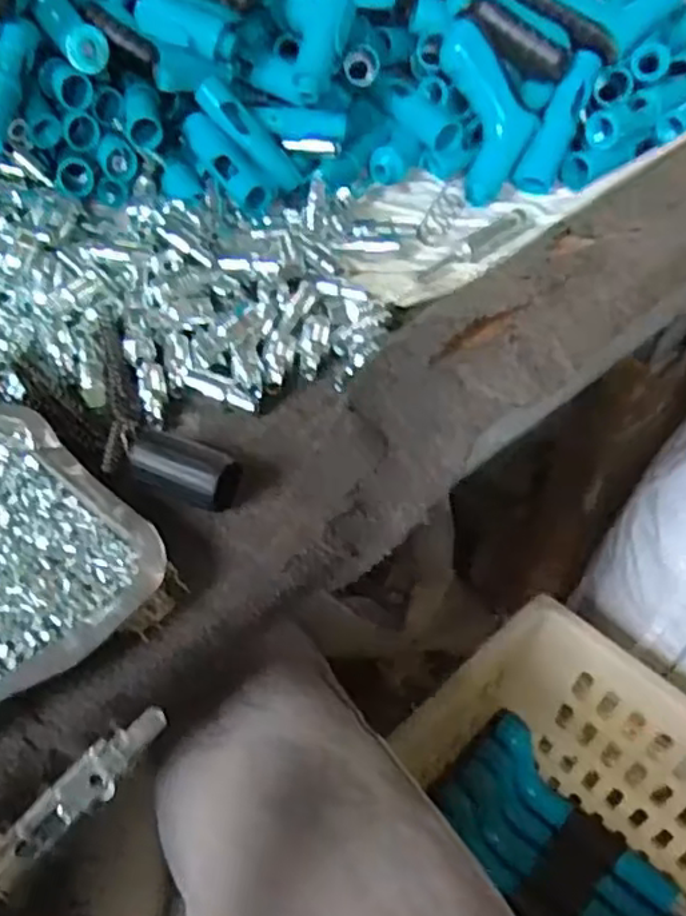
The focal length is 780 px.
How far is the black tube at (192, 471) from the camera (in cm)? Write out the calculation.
Edges: (129, 447), (237, 492)
True span ≈ 7.0 cm
Span in the image = √((237 − 129)² + (492 − 447)²) = 117 px
Distance from the camera = focal length × true span ÷ span in the image = 780 × 7.0 ÷ 117 = 46.7 cm
